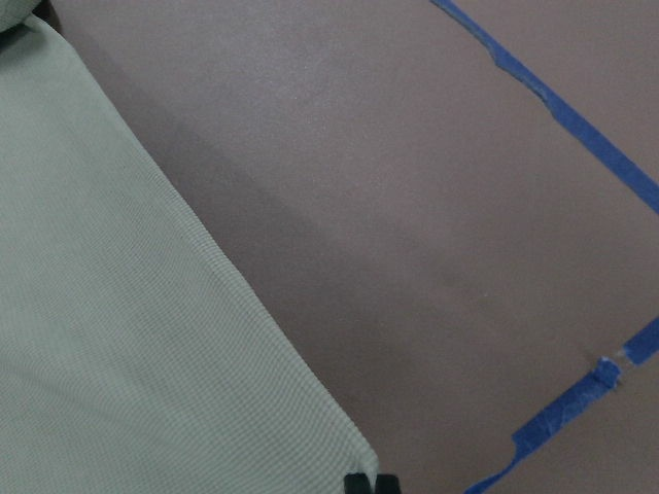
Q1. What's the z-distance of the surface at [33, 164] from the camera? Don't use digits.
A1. two hundred seventy-five millimetres

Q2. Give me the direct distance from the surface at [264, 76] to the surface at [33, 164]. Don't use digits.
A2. one hundred forty-three millimetres

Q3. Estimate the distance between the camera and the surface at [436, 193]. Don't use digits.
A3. two hundred thirty-three millimetres

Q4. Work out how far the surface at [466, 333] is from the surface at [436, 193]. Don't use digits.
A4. sixty-nine millimetres

